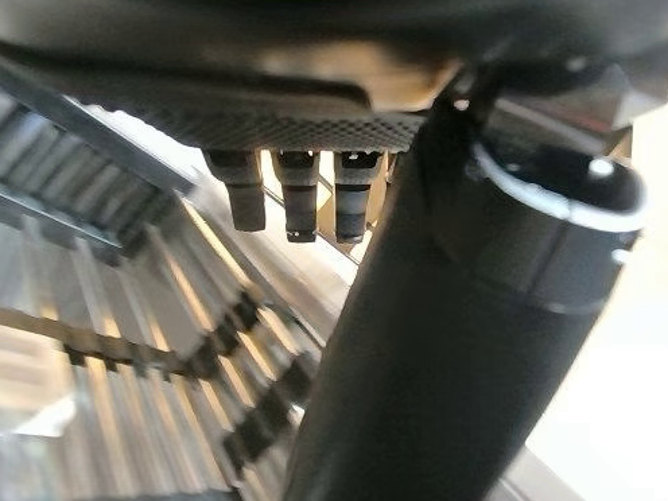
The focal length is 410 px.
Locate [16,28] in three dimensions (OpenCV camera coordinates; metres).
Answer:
(-0.034, -0.024, 0.046)

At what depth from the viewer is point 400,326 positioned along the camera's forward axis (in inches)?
2.48

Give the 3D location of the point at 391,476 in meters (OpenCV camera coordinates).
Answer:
(0.011, 0.041, 0.073)

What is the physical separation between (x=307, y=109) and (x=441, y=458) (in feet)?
0.199

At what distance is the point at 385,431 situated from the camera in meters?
0.070

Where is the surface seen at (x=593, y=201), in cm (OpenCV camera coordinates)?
(3.4, -0.6, 5.3)

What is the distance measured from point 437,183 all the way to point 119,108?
0.045 metres

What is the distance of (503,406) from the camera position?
63 mm

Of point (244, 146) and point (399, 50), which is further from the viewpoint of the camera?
point (244, 146)

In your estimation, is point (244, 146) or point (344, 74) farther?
point (244, 146)

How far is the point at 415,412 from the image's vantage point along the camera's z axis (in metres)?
0.067

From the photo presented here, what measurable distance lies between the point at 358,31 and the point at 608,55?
0.030 metres

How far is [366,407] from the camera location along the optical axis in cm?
7.0

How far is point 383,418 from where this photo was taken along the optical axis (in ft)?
0.228

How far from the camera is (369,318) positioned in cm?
6.6

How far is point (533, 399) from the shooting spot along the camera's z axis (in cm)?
6.2

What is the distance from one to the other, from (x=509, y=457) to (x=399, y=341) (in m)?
0.030

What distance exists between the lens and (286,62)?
0.049 m

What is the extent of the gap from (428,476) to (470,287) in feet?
0.125
